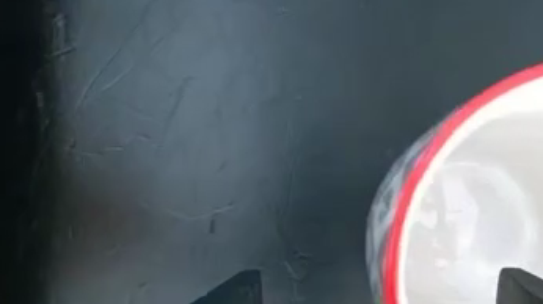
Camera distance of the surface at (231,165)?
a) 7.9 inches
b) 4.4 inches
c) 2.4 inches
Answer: a
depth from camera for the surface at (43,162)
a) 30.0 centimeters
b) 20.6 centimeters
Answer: b
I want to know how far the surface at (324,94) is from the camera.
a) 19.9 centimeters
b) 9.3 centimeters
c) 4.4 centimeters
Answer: a
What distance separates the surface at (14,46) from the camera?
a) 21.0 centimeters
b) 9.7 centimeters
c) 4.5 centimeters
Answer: a
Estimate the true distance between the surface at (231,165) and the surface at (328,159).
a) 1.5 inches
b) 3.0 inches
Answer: a
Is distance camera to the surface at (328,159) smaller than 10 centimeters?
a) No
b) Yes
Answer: a
